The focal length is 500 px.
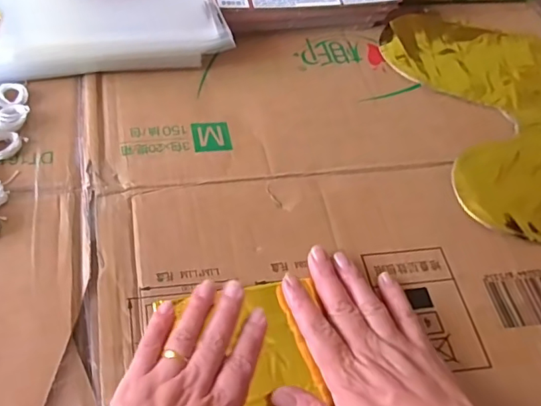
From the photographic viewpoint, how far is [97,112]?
444mm

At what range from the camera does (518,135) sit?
50.2cm

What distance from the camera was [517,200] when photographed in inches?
18.37

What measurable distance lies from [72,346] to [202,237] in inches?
4.95

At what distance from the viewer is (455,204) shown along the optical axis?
456mm

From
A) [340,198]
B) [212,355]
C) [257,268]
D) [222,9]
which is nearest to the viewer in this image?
[212,355]

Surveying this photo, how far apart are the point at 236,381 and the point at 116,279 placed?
114 mm

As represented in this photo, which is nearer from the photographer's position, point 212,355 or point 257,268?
point 212,355

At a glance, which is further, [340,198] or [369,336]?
[340,198]

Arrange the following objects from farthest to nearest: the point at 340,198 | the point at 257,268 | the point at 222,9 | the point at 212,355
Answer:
1. the point at 222,9
2. the point at 340,198
3. the point at 257,268
4. the point at 212,355

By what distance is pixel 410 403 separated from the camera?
32.9cm

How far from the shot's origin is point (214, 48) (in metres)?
0.480

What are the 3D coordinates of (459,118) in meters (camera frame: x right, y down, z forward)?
(0.170, -0.079, 0.509)

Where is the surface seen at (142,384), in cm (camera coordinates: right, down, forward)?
(-8.1, 11.4, 31.4)

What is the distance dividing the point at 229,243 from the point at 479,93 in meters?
0.299

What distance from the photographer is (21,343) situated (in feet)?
1.068

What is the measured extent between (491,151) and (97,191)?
34.4 centimetres

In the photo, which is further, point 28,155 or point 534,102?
point 534,102

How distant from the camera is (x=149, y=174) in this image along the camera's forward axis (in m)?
0.412

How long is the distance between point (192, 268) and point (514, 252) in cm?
25.4

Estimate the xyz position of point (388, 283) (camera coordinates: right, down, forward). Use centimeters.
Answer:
(8.3, 5.8, 39.8)

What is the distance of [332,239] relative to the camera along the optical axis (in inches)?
16.40

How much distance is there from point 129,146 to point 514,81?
0.384 m
